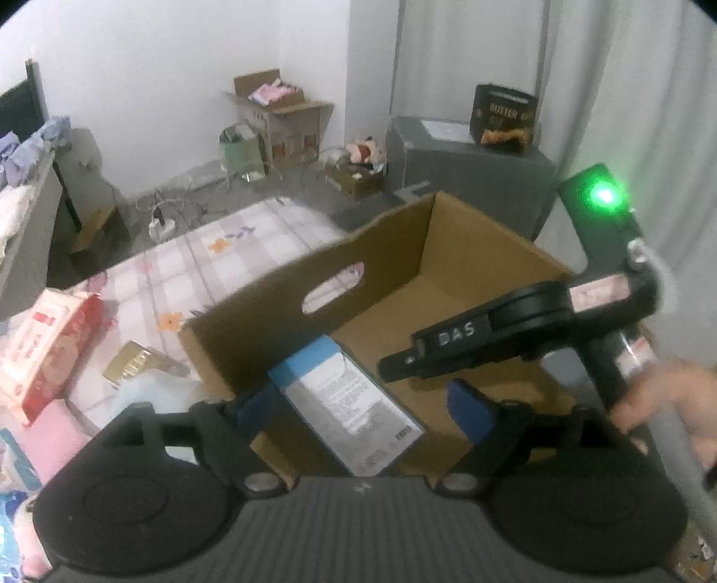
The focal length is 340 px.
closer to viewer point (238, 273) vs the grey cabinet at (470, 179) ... point (238, 273)
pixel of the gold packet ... (133, 363)
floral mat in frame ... yes
